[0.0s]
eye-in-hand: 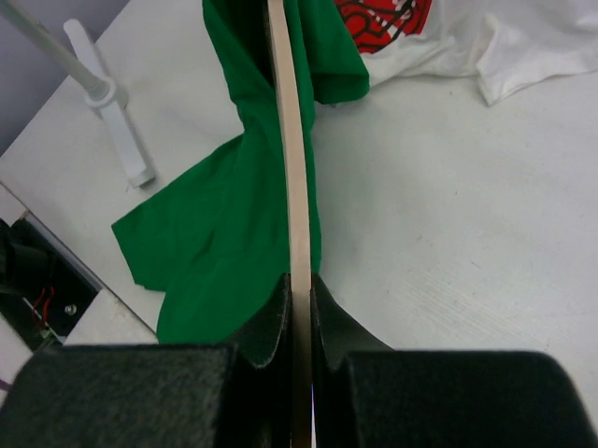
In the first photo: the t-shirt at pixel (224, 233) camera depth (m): 0.45
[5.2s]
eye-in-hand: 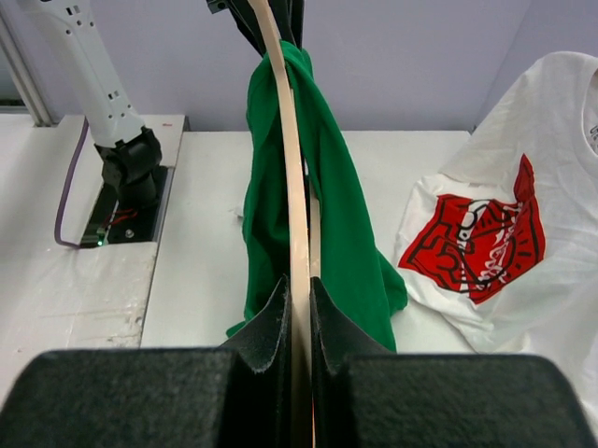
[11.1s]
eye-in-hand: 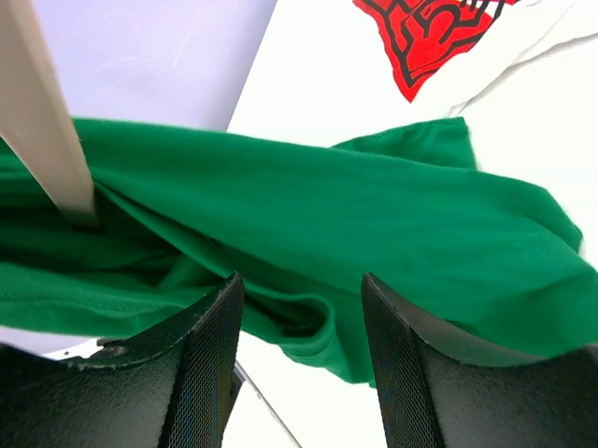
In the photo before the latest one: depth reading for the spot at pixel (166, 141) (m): 0.79
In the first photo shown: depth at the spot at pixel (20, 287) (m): 0.47
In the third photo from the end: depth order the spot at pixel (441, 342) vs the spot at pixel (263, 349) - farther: spot at pixel (441, 342)
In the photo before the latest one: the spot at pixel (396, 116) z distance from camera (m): 0.93
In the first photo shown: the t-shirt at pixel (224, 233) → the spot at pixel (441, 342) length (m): 0.27
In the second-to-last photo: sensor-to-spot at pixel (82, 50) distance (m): 0.46
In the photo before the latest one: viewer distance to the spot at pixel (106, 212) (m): 0.64
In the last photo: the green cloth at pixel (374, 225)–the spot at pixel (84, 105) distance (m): 0.61
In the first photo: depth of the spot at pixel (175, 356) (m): 0.03
